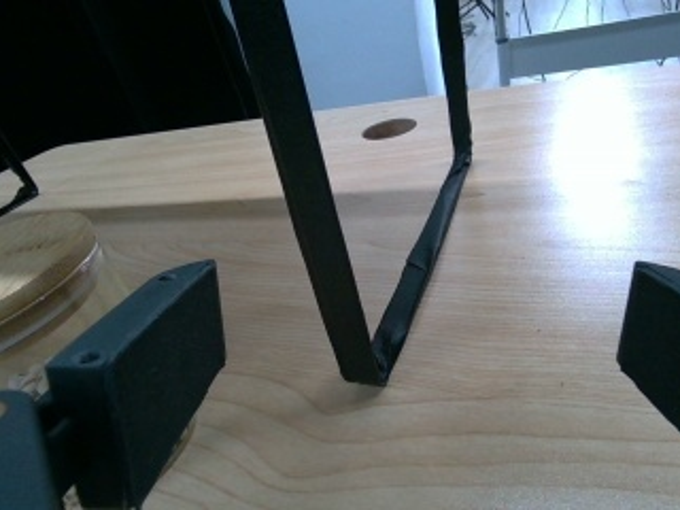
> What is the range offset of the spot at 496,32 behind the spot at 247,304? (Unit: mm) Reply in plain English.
The additional distance from the camera to the spot at 496,32, beyond the spot at 247,304, is 1380 millimetres.
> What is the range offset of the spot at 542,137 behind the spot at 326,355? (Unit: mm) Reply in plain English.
The additional distance from the camera to the spot at 542,137, beyond the spot at 326,355, is 123 millimetres.
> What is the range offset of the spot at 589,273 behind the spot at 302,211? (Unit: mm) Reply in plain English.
The additional distance from the camera to the spot at 589,273, beyond the spot at 302,211, is 61 millimetres.
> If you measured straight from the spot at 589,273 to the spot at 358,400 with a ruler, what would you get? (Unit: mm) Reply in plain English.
The estimated distance from the spot at 358,400 to the spot at 589,273 is 112 millimetres.
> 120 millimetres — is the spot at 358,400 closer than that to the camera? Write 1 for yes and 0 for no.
0
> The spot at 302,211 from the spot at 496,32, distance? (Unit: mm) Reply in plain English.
The Euclidean distance from the spot at 302,211 to the spot at 496,32 measures 1780 millimetres.
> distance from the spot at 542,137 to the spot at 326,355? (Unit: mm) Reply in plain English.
A string stretched from the spot at 542,137 to the spot at 326,355 would measure 230 millimetres.
